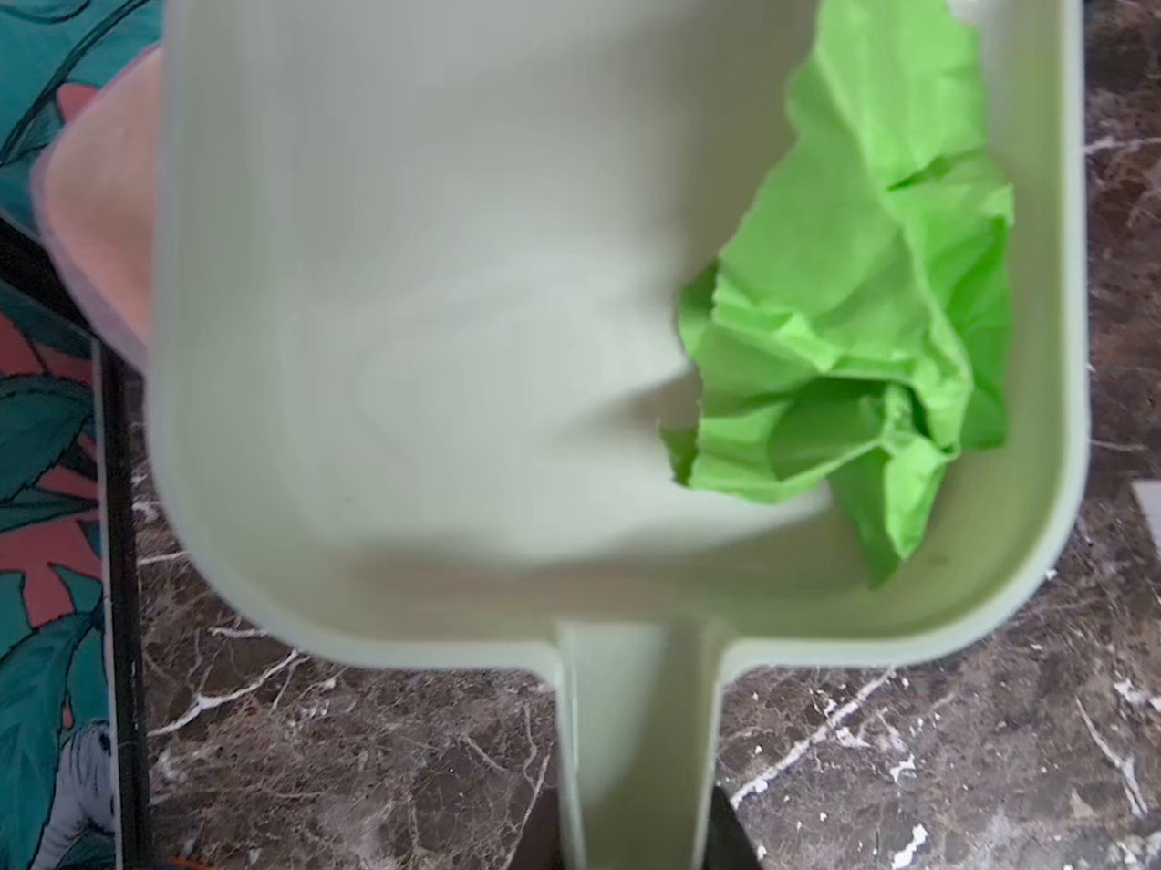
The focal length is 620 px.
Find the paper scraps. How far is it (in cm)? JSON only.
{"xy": [864, 301], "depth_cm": 9.5}
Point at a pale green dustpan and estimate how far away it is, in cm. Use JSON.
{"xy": [437, 319], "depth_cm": 10.3}
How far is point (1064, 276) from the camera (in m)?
0.087
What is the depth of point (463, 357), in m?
0.104
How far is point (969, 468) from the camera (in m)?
0.096
